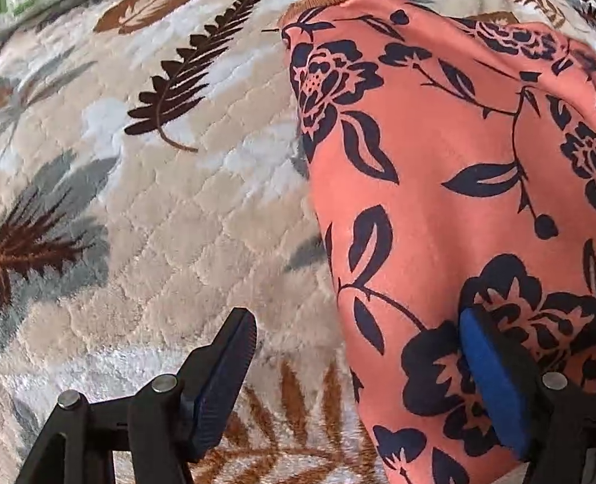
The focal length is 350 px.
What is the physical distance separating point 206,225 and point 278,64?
0.450 ft

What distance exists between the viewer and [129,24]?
0.928ft

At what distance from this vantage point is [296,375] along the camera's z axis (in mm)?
138

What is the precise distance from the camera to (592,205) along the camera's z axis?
0.11 m

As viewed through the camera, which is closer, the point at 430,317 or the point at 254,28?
the point at 430,317

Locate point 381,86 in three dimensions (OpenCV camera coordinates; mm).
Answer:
(35, -68, 140)

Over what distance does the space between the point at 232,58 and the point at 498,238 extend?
22.7 cm

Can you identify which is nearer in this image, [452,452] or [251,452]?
[452,452]

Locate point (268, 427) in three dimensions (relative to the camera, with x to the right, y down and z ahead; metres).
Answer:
(-0.014, 0.074, 0.127)

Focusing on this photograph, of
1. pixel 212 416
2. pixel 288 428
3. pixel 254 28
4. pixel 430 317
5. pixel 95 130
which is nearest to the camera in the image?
pixel 212 416

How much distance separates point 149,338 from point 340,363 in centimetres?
8.6

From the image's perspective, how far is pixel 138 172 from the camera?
0.637 feet

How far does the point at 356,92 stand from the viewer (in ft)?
0.47

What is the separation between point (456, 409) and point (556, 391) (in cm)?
3.9

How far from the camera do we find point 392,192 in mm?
121

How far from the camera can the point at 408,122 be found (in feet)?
0.43

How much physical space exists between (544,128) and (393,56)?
0.268ft

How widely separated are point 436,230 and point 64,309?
7.10 inches

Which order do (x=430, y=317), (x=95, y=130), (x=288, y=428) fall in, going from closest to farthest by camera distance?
1. (x=430, y=317)
2. (x=288, y=428)
3. (x=95, y=130)

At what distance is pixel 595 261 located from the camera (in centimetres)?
10.0

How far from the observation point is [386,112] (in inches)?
5.30

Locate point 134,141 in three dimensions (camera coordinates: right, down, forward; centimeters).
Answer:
(-10.9, -6.3, 20.6)

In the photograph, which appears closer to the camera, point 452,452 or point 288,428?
point 452,452
